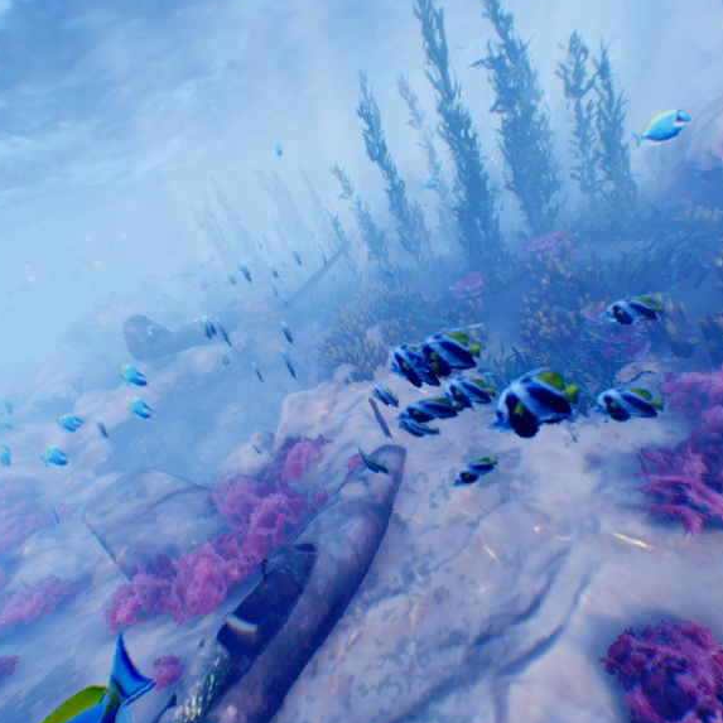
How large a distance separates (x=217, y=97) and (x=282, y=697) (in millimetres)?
30917

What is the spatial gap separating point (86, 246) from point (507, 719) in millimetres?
95386

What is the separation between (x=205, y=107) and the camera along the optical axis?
2684cm

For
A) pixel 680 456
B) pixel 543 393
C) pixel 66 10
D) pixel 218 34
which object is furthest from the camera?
pixel 218 34

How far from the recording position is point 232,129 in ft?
117

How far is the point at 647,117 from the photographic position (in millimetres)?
24004

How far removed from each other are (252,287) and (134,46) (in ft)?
43.6

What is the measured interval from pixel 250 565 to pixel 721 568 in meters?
6.52

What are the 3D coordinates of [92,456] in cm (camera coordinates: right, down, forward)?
(-1053, 370, 1613)

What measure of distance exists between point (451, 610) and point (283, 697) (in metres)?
2.23

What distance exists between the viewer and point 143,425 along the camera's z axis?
18.3 meters

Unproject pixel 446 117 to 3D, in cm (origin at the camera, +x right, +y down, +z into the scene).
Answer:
(216, -621, 1010)

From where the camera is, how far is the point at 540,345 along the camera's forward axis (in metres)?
9.07

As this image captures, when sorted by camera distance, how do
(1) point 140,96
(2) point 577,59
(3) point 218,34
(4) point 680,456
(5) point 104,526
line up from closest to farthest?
(4) point 680,456, (5) point 104,526, (2) point 577,59, (3) point 218,34, (1) point 140,96

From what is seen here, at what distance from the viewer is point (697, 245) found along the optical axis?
29.7 feet

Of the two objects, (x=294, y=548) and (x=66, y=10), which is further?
(x=66, y=10)

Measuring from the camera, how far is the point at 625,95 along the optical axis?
1075 inches

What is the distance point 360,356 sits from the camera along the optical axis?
11025 millimetres

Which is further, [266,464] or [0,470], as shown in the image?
[0,470]

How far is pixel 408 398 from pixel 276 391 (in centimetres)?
996

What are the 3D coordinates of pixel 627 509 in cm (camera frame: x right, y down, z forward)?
(359, 199, 543)

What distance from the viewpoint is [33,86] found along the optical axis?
15721mm

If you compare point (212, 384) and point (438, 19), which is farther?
point (212, 384)
